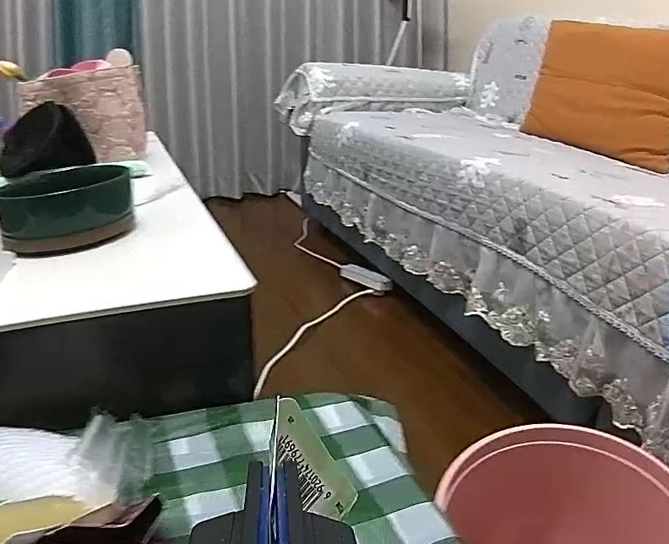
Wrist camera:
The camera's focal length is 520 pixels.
Check whether the distance from the camera to pixel (46, 70) exceeds 3.3 feet. True or false?
True
From where this photo was taken, how far away is pixel (567, 137) in feet? Tell me briefly.
It's roughly 4.4 feet from the lens.
Is pixel (511, 51) in excess of 3 feet from the lens? True or false?
True
the depth at pixel (327, 38) in feet? Tell me briefly.
Pixel (327, 38) sits about 7.2 feet away.
If you stretched a string from pixel (511, 51) straight to pixel (327, 38), how long would it be in feet? Tell me briefly.
Roughly 2.8 feet in a straight line.
